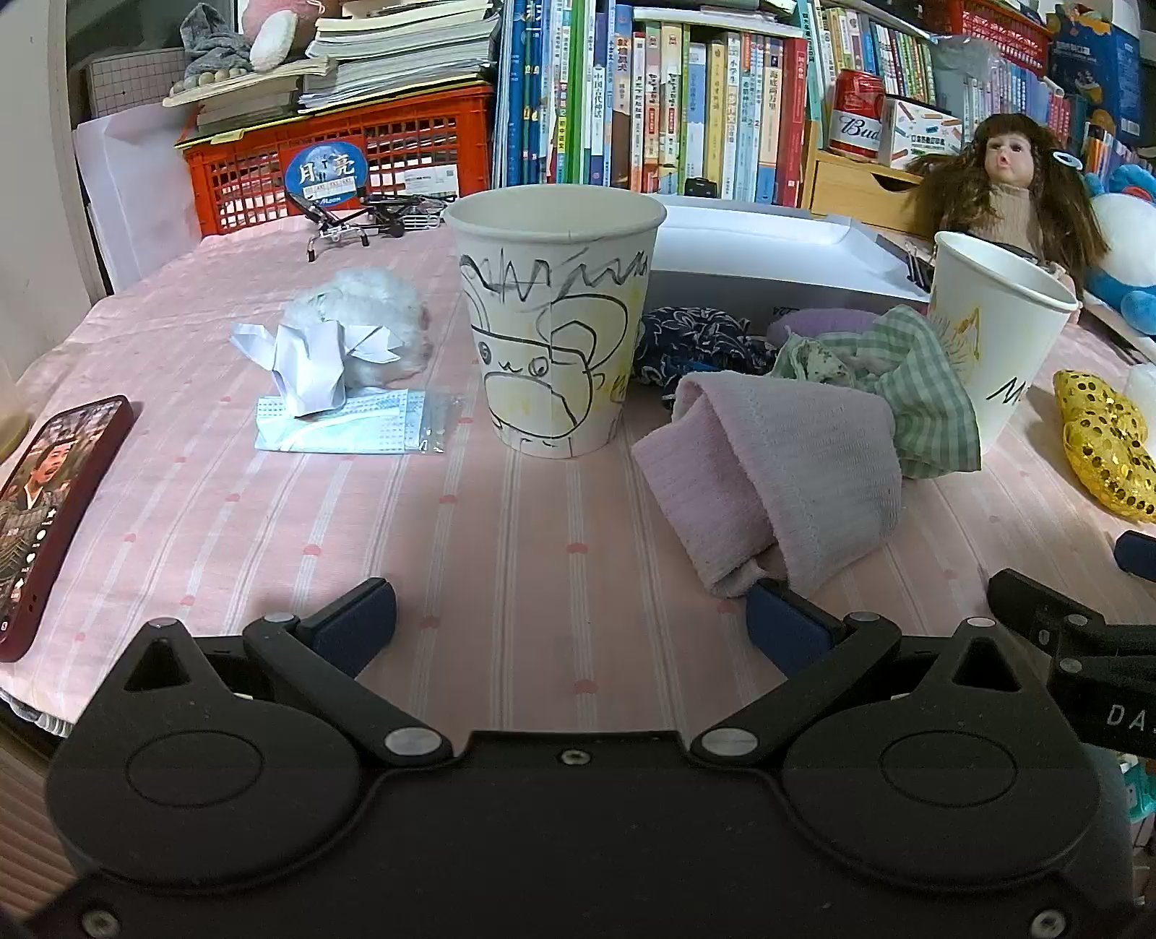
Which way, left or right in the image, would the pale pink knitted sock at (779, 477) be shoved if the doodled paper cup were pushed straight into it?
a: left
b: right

b

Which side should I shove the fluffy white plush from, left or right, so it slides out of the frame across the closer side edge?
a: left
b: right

b

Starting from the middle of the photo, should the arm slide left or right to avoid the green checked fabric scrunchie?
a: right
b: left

b

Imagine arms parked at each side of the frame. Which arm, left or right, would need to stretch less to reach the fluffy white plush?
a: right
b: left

b

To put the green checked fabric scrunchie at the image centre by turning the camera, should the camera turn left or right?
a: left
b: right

b

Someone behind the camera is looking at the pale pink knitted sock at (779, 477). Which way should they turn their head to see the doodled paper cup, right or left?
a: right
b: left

b

